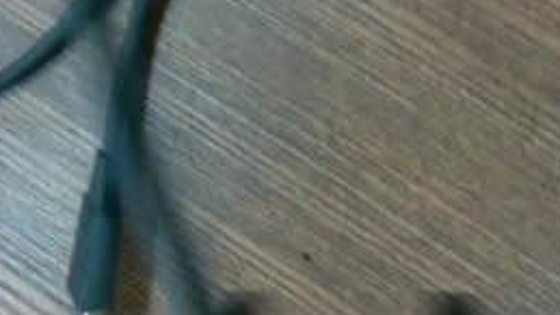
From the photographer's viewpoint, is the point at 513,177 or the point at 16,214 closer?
the point at 513,177

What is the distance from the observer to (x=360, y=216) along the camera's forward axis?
0.516ft

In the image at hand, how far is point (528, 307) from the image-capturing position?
150 mm

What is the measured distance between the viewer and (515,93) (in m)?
0.138

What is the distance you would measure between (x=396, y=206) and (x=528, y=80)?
0.039 metres

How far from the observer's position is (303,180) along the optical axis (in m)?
0.159

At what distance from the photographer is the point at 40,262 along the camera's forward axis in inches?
7.51

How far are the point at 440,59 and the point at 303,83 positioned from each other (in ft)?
0.099

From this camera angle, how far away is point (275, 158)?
6.31 inches

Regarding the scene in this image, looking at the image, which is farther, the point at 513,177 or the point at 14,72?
the point at 14,72

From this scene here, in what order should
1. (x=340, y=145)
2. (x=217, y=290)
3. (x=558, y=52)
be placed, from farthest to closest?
(x=217, y=290) > (x=340, y=145) > (x=558, y=52)

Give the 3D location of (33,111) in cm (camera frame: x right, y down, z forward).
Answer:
(-6.0, -1.2, 17.9)

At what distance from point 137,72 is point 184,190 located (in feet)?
0.098

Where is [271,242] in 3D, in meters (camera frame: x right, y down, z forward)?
(-0.001, 0.019, 0.167)

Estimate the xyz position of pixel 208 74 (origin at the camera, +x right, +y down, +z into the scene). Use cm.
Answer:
(-1.6, -1.9, 16.0)

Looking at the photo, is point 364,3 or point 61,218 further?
point 61,218

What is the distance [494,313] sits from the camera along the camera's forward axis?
0.153m

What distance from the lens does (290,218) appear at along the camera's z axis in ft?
0.536

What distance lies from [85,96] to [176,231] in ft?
0.128

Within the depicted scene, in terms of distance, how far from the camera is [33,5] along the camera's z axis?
0.171 m

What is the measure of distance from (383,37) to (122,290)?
0.302 ft

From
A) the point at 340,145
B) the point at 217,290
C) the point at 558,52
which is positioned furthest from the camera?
the point at 217,290
